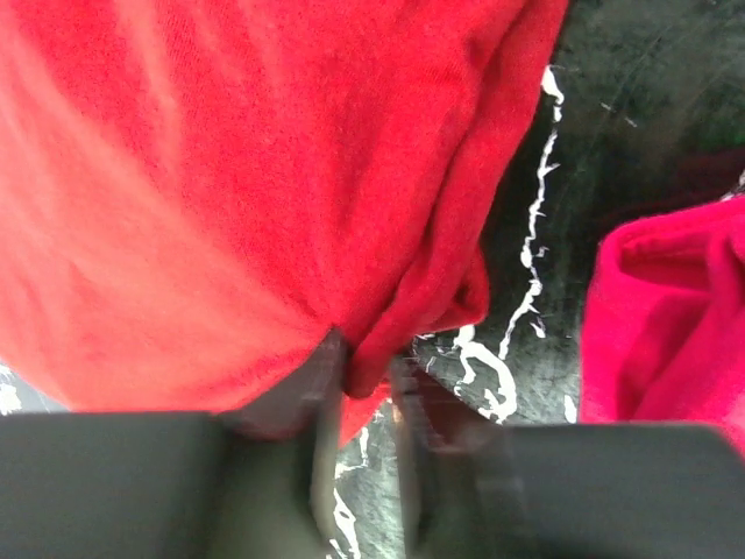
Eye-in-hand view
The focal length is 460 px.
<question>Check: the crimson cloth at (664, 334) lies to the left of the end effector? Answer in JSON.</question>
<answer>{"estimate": false}</answer>
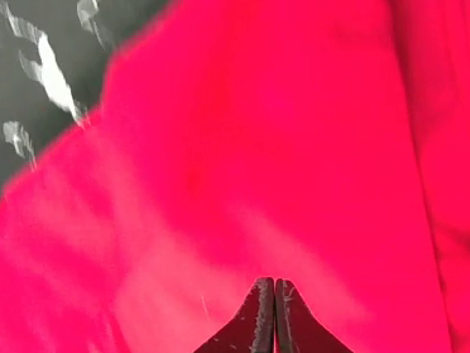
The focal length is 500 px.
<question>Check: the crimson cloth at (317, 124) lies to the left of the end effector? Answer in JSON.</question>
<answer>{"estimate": false}</answer>
